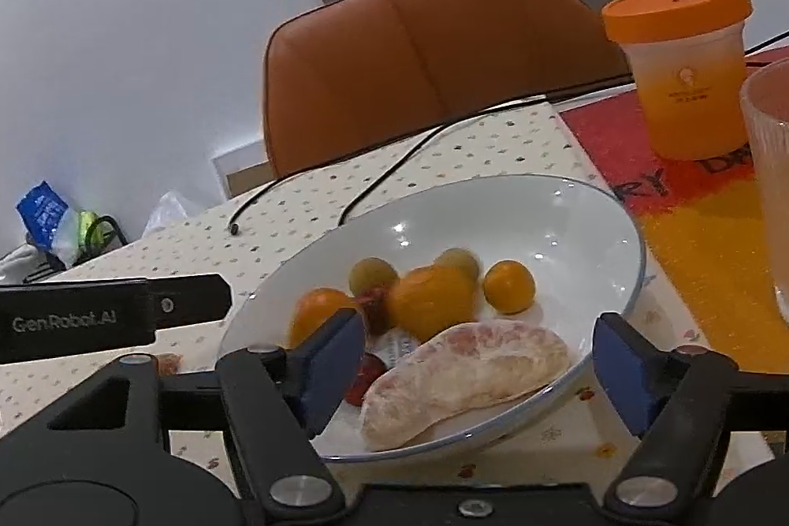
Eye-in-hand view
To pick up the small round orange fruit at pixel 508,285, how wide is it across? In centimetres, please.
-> 2.6 cm
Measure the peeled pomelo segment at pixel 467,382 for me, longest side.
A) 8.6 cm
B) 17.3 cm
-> A
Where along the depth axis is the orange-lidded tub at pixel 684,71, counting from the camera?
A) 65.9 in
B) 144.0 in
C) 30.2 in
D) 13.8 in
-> D
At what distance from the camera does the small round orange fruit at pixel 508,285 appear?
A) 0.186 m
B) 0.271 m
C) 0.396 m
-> B
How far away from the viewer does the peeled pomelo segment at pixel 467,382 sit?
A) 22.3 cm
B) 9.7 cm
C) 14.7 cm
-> A
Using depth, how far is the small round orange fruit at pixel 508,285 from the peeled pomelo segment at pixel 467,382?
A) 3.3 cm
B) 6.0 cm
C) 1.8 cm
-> B
